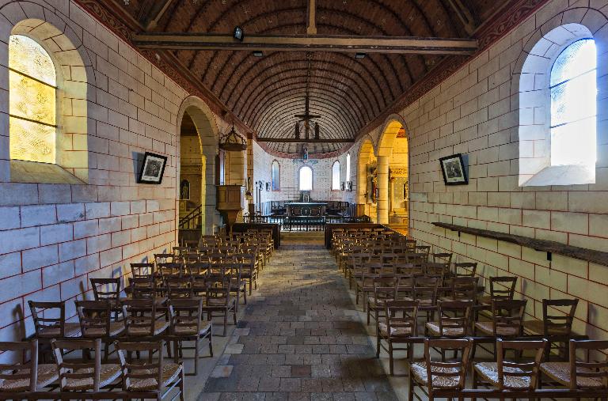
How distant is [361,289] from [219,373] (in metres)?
3.23

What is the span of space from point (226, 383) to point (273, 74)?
1495 centimetres

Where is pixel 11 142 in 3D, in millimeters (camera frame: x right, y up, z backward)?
(-4305, 850, -5070)

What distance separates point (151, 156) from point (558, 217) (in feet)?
26.6

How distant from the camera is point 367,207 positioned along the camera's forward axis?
21.3m

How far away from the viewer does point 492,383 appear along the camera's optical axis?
3342 mm

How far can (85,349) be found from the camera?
14.5ft

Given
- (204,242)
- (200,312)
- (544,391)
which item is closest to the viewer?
(544,391)

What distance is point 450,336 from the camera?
14.8ft

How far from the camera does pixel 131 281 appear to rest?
235 inches

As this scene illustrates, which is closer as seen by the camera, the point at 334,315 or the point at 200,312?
the point at 200,312

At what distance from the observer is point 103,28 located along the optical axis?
6.54m

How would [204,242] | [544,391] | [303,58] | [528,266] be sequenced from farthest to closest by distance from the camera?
[303,58]
[204,242]
[528,266]
[544,391]

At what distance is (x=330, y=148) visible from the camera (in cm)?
3180

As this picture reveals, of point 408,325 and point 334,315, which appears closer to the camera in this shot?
point 408,325

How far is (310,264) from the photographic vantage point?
1123cm

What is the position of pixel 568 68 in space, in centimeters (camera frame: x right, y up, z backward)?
(441, 221, -576)

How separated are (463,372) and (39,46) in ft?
24.6

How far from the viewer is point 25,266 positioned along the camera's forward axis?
15.5 feet

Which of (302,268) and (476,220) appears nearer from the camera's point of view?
(476,220)

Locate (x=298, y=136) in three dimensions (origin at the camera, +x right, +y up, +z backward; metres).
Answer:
(-0.34, 3.70, -19.86)

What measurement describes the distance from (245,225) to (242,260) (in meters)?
5.82

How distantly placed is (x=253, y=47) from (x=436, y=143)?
557 centimetres
